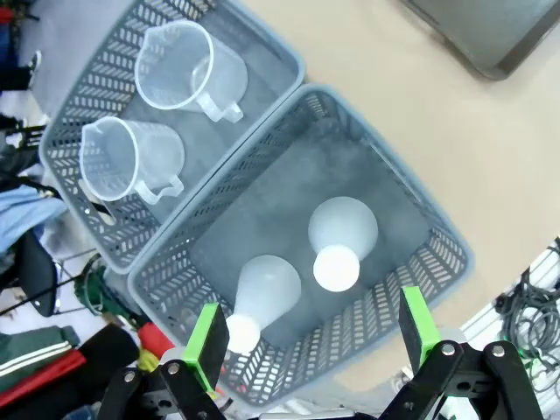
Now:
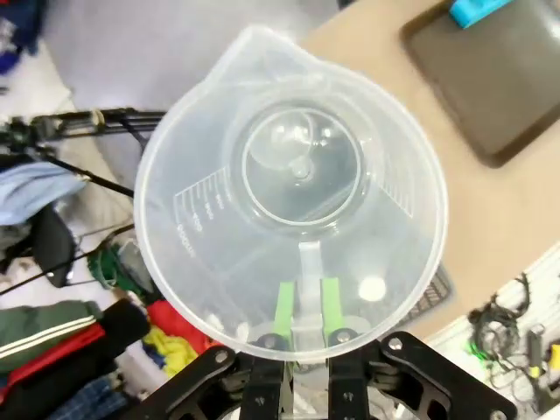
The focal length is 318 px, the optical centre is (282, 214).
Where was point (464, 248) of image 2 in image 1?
[478, 203]
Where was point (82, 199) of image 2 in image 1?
[67, 223]
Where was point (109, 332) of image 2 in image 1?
[90, 358]
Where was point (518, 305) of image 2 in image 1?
[555, 282]
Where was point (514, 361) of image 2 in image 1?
[557, 355]
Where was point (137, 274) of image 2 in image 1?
[123, 296]
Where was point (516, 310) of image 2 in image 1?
[554, 288]
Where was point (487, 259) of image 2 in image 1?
[513, 217]
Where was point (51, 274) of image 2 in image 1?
[37, 302]
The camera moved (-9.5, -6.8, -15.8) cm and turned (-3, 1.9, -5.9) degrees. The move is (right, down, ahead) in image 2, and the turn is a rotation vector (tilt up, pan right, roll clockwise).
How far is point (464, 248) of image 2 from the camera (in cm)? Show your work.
In image 1: (478, 203)
Lens distortion: too large to triangulate
Depth ≈ 51.5 cm
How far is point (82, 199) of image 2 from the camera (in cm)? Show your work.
In image 1: (67, 223)
Lens distortion: too large to triangulate
Depth ≈ 177.7 cm
